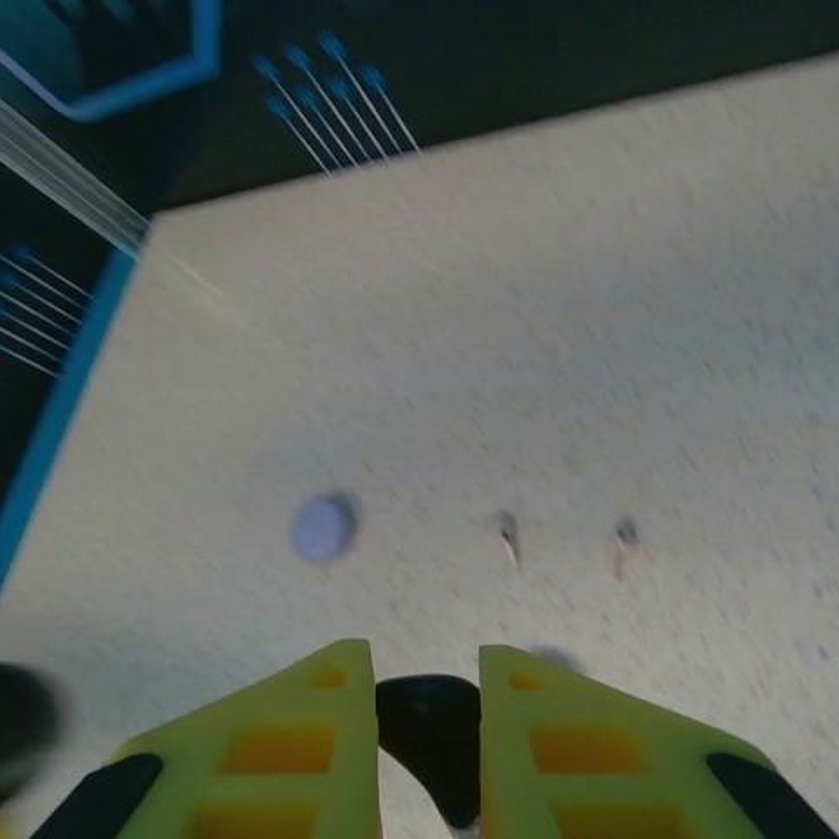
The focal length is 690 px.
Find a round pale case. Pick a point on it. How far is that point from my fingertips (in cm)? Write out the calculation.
Where the fingertips would meet: at (430, 680), depth ≈ 9.3 cm
Round pale case: at (325, 526), depth ≈ 49.8 cm
Ahead = object depth - fingertip depth = 49.8 - 9.3 = 40.5 cm
Right of the fingertips ≈ -7.0 cm
Down from the fingertips ≈ 3.8 cm
Distance = sqrt(ahead^2 + right^2 + down^2) = sqrt(40.5^2 + (-7.0)^2 + 3.8^2) = 41.3 cm
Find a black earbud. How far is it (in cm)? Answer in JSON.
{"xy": [436, 736], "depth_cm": 8.9}
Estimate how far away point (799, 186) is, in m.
0.453
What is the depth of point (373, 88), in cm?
60.3
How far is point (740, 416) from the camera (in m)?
0.410
